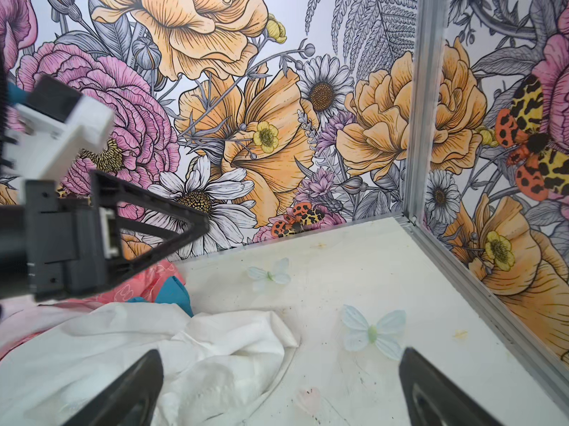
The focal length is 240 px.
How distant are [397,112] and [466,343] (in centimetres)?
44.5

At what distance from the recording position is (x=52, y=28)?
0.444m

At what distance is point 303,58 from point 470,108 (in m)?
0.317

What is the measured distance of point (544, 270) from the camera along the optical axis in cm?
34.8

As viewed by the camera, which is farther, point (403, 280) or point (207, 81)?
point (207, 81)

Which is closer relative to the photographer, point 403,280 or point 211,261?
point 403,280

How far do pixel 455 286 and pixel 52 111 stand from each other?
1.853 ft

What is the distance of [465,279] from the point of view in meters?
0.475

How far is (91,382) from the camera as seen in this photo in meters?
0.259

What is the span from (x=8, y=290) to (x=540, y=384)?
52.7cm

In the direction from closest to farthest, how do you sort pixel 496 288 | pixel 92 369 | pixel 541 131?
pixel 92 369
pixel 541 131
pixel 496 288

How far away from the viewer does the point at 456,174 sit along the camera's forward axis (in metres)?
0.495

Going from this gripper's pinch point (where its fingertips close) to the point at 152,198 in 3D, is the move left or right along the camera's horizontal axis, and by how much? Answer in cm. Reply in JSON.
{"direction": "left", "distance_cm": 8.5}

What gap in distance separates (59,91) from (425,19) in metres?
0.577

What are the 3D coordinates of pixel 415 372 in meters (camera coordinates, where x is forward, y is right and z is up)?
(0.077, 0.043, -0.049)

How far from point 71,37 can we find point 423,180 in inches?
30.96

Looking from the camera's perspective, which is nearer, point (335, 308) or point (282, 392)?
point (282, 392)

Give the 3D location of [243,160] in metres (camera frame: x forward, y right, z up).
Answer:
(0.576, -0.099, 0.115)

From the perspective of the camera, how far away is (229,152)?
56.4 centimetres

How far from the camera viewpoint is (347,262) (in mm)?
524

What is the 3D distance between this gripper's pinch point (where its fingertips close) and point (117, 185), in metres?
0.130

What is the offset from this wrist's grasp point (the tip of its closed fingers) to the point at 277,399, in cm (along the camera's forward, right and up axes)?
(23.8, -0.7, -19.6)

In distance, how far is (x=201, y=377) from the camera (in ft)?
0.942

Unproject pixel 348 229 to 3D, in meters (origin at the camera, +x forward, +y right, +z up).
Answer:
(0.619, 0.164, -0.044)

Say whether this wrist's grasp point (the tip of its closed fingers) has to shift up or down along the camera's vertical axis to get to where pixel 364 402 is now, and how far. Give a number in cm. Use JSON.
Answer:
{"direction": "down", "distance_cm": 18.1}

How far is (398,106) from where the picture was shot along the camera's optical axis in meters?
0.551

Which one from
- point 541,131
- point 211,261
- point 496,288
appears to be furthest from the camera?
point 211,261
